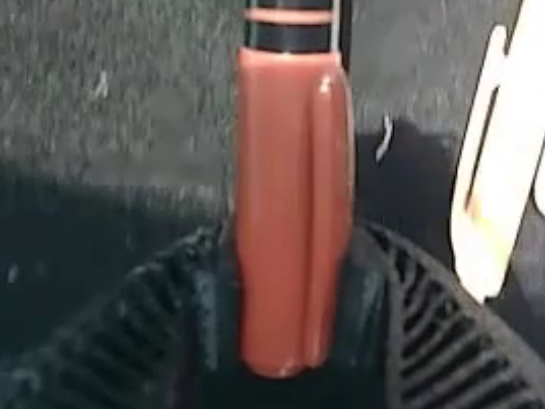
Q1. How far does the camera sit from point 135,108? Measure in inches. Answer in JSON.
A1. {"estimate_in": 7.0}

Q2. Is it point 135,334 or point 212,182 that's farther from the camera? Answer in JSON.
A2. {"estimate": "point 212,182"}

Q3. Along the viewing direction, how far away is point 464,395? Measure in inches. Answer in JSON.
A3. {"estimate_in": 3.8}

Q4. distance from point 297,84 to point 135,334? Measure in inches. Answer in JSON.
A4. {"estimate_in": 1.5}

